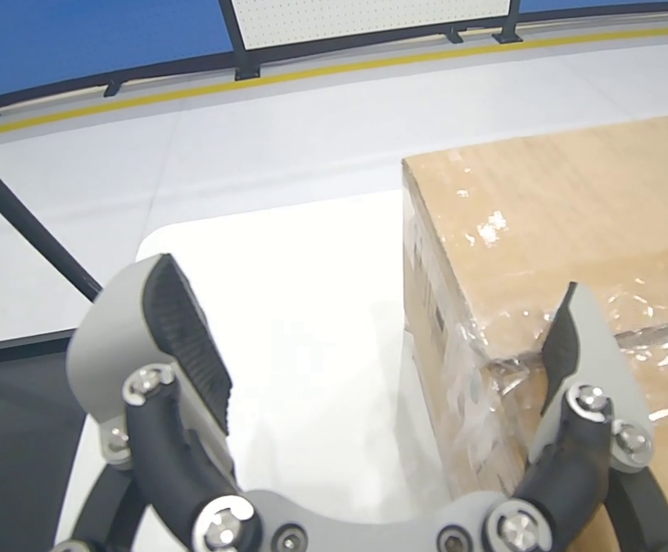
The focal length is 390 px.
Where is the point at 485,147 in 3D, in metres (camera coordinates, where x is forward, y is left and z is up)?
(0.185, -0.074, 0.064)

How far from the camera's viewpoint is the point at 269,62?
2149 millimetres

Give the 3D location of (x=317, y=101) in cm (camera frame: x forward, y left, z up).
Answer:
(189.5, 8.2, 84.9)

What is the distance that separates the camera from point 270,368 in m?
0.315

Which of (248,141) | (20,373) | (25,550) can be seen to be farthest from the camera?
(248,141)

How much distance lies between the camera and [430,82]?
1895 mm

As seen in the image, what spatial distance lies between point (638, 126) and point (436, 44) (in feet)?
7.739

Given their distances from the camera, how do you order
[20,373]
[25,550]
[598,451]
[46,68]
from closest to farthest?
[598,451] < [25,550] < [20,373] < [46,68]

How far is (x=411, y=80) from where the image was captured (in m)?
1.925

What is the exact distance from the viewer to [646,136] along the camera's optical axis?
0.176m

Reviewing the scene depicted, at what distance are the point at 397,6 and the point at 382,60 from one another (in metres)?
0.268

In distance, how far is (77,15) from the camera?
1870 mm

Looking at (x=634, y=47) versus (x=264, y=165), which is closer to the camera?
(x=264, y=165)

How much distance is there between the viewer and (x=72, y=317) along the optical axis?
124.0cm

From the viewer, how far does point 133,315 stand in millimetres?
98

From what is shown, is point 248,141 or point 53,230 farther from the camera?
point 248,141

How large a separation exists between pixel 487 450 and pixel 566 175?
12.2 centimetres

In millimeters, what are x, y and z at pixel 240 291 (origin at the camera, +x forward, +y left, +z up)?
(367, 85, -14)

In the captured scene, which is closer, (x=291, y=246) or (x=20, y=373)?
(x=291, y=246)

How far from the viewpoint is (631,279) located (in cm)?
12.6

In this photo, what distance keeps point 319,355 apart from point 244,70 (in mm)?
2224

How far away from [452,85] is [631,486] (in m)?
2.098

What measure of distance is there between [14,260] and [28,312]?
0.971ft
